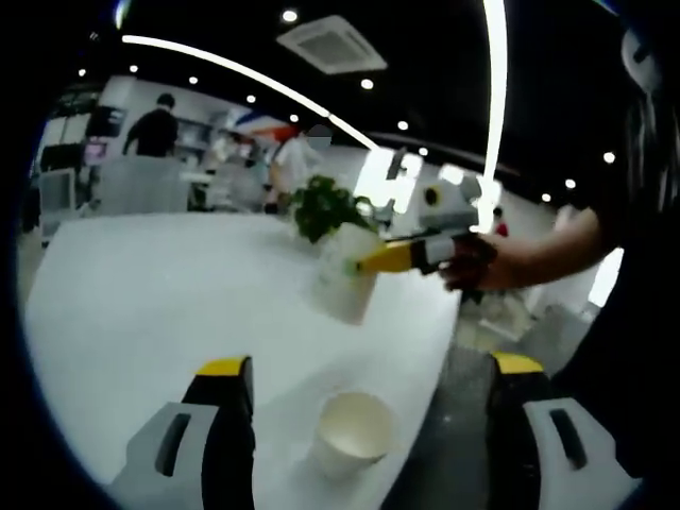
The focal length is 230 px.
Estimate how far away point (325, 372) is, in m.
0.34
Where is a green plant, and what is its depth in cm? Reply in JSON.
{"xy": [324, 206], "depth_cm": 75.3}
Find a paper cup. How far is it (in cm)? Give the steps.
Pixel: (341, 291)
Opposite edges: (333, 316), (360, 228)
Apparent span = √((360 − 333)² + (316 − 228)²) = 92 px
True span ≈ 8.4 cm
Distance = focal length × true span / apparent span = 230 × 8.4 / 92 = 21.0 cm
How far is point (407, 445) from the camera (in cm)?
23.0
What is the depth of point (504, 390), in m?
0.07
